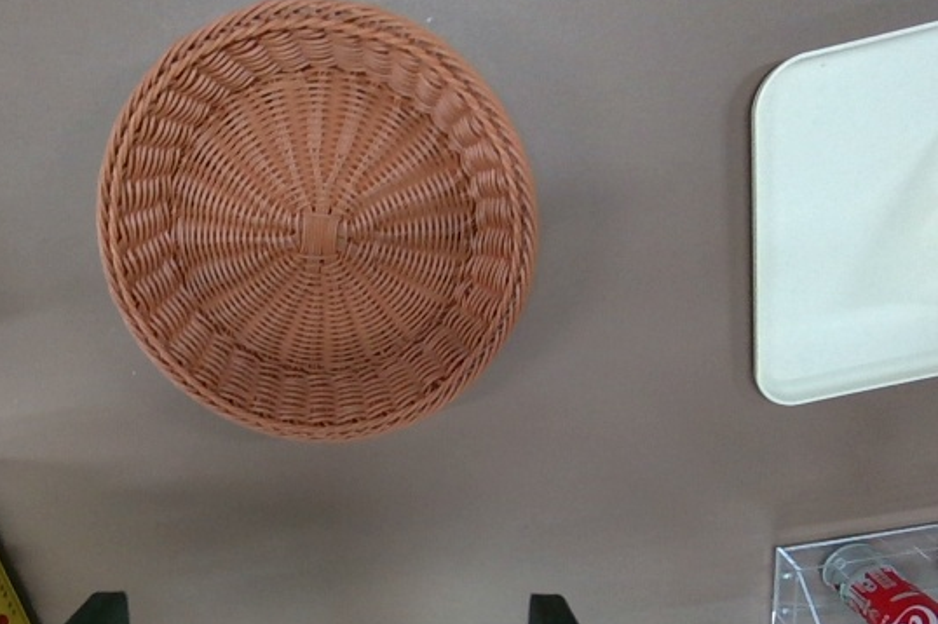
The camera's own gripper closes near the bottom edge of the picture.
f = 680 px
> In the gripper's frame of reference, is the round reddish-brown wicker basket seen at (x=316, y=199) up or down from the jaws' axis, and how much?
131 millimeters up.
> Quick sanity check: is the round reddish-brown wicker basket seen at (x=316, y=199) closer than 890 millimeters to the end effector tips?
Yes.
